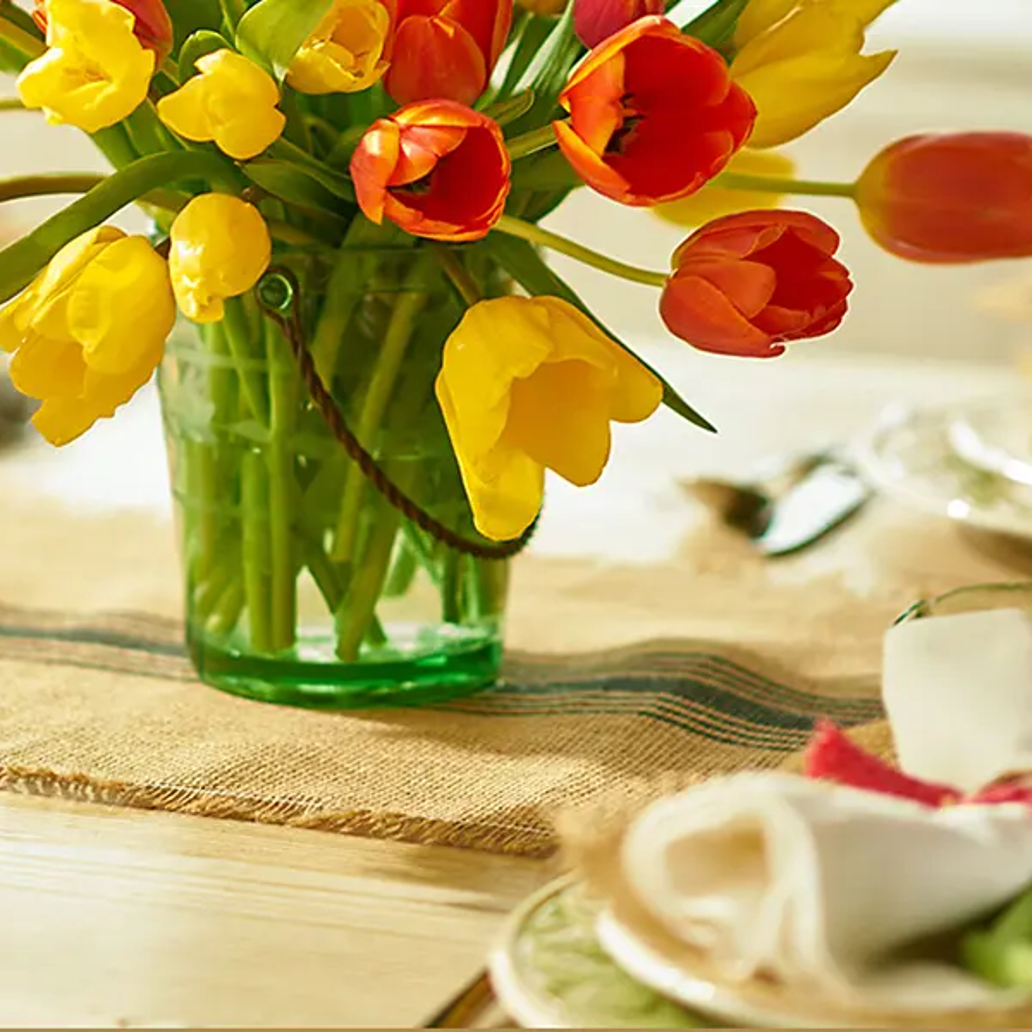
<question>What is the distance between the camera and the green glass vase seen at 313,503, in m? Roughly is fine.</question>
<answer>Depth: 1.4 m.</answer>
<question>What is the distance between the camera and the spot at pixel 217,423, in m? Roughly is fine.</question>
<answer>Depth: 1.5 m.</answer>
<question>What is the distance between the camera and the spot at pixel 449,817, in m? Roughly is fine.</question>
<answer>Depth: 1.3 m.</answer>
